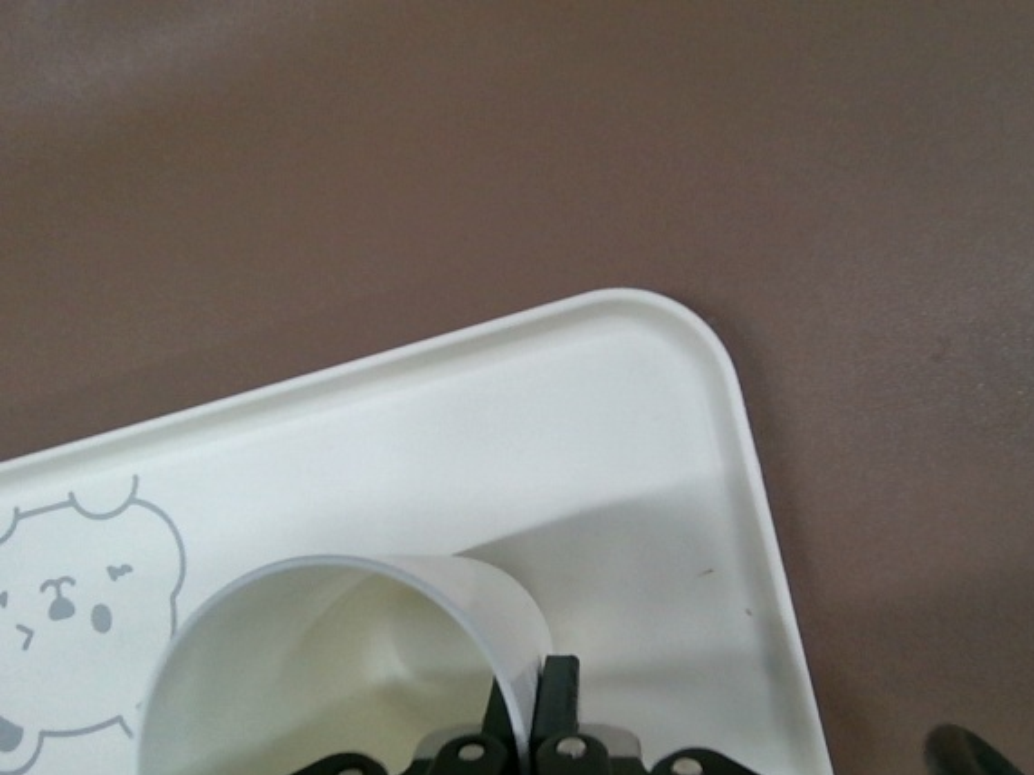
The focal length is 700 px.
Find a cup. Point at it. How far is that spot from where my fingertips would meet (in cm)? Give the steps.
Where the fingertips would meet: pixel (537, 692), depth ≈ 16.4 cm
Cup: pixel (319, 656), depth ≈ 18.2 cm
Forward = object depth − fingertip depth = 18.2 − 16.4 = 1.8 cm
Right of the fingertips ≈ -5.8 cm
Down from the fingertips ≈ -0.3 cm
Distance = √(forward² + right² + down²) = √(1.8² + (-5.8)² + (-0.3)²) = 6.1 cm
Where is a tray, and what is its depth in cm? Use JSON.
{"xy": [565, 442], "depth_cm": 20.2}
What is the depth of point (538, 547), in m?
0.20
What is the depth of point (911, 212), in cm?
18.7
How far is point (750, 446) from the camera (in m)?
0.18
